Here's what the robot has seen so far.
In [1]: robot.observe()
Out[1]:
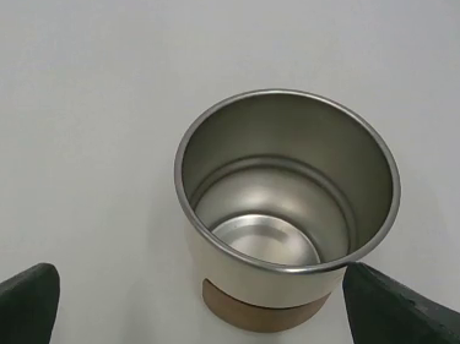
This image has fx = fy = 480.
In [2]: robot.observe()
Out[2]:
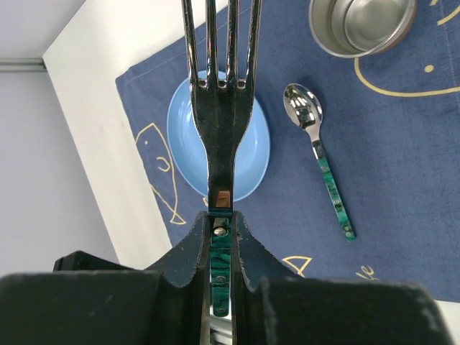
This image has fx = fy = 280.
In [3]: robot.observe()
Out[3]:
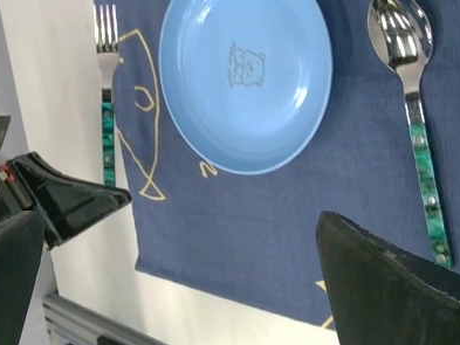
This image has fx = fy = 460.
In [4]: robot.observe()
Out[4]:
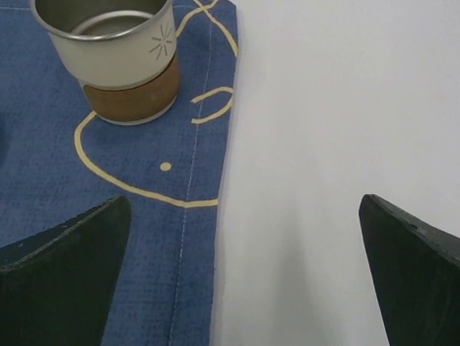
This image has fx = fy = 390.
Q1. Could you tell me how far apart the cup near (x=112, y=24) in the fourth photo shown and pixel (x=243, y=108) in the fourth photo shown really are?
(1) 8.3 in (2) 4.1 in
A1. 2

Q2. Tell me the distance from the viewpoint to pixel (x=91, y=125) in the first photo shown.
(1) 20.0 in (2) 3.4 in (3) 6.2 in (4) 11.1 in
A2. 4

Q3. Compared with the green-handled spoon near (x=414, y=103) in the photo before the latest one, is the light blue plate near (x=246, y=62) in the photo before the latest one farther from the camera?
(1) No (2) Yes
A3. 2

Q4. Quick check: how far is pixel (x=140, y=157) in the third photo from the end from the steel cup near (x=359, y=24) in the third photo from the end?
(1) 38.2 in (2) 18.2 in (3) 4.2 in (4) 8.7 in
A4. 2

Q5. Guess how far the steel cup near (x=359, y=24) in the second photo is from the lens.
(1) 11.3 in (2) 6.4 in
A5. 1

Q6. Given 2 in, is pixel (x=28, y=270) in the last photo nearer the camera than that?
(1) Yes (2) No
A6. 2

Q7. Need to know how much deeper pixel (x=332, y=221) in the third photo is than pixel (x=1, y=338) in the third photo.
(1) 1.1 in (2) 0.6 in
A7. 1

